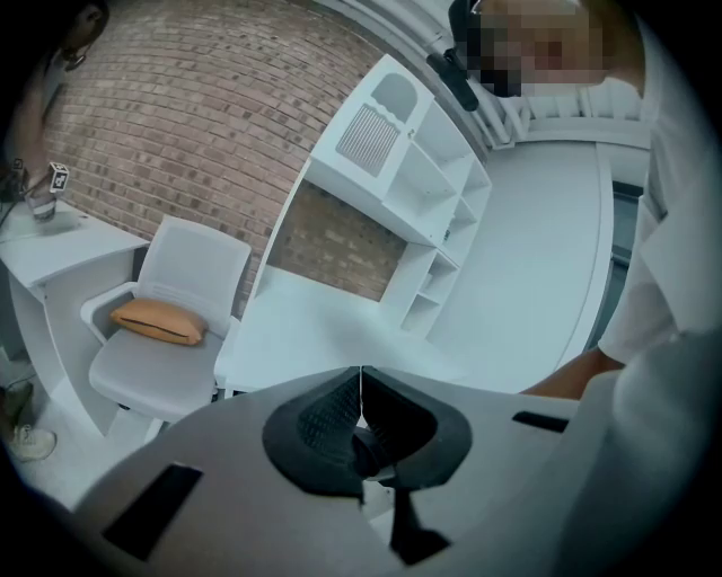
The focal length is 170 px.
Prompt: is the spot at <306, 179> further away than 100cm from cam
(Y/N)
Response: N

Prompt: Of the spot at <326, 134> and the spot at <389, 302>, which has the smaller depth?
Response: the spot at <326, 134>

Prompt: what depth is the spot at <473, 304> at
Answer in cm. Roughly is fine.
Response: 105cm

Prompt: Give the depth of the spot at <384, 269> relative to the camera. Answer in cm. Roughly is fine.
Response: 110cm

Prompt: What's the camera's distance to the spot at <483, 272> (cm)? Roughly is fine.
Response: 106cm

Prompt: depth of the spot at <315, 266>
Answer in cm. Roughly is fine.
Response: 89cm

Prompt: Give an estimate of the distance between the spot at <483, 272> and the spot at <384, 269>. Answer in cm. Roughly is fine.
Response: 72cm

